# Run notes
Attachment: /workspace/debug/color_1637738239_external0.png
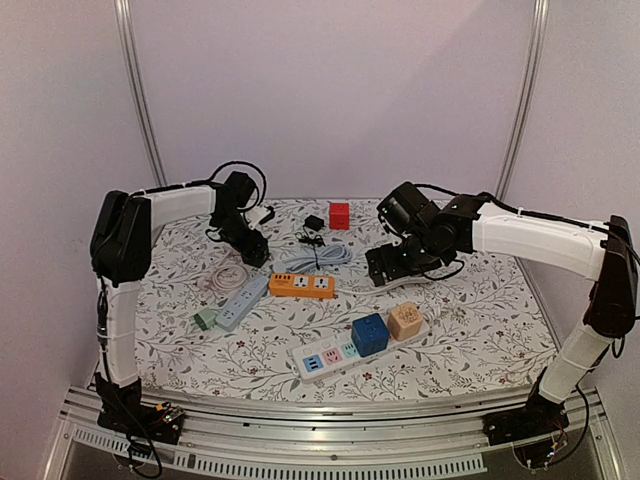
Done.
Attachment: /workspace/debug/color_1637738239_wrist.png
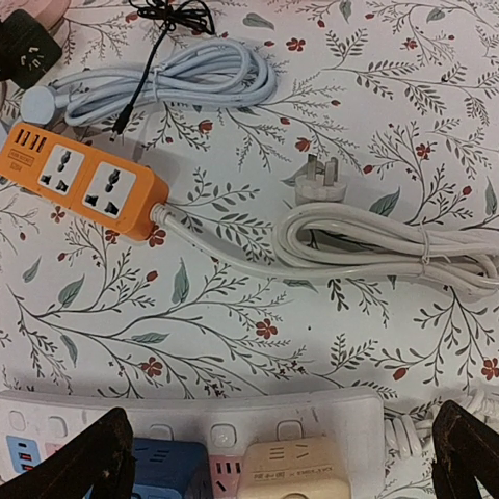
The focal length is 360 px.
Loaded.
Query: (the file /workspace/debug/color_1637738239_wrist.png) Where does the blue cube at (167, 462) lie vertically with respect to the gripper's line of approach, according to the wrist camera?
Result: 9.2 centimetres down
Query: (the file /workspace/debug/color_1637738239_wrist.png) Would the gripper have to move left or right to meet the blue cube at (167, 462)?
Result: left
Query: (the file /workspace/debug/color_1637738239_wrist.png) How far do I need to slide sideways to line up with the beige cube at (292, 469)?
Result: 0.6 centimetres to the right
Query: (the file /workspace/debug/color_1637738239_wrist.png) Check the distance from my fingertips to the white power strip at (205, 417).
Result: 13.1 centimetres
